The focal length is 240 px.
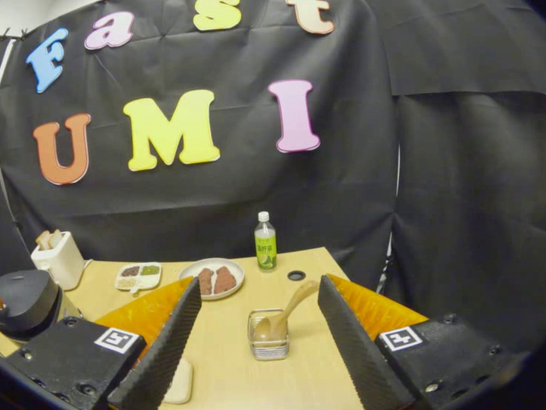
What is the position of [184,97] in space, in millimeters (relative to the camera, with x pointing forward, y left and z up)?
(789, 338, 470)

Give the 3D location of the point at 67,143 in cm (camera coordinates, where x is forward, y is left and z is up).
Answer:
(67.9, 84.6, 27.0)

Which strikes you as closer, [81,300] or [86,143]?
[81,300]

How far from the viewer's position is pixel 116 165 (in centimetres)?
77.3

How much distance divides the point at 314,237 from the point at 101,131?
1017 mm

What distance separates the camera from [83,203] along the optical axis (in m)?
0.765

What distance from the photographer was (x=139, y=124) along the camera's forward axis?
76.6 cm

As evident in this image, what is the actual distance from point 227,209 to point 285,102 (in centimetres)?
52.3

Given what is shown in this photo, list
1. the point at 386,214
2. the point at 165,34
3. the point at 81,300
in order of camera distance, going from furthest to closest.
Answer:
the point at 386,214, the point at 165,34, the point at 81,300

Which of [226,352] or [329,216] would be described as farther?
[329,216]

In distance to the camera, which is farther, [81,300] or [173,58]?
[173,58]

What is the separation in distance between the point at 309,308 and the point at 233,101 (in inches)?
32.74

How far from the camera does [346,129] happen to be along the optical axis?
35.66 inches

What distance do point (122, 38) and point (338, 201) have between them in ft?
4.065

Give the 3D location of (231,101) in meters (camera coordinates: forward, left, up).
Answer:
(0.825, 0.154, 0.447)

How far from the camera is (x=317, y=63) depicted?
81.2 centimetres

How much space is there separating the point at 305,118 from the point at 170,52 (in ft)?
2.112

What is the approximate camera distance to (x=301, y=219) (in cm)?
97.2

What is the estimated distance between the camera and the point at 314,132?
887 millimetres

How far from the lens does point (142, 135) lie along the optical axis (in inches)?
30.84

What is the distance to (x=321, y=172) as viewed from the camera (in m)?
0.934

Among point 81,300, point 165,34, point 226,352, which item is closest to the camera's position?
point 226,352

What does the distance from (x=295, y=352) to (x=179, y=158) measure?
0.810 m
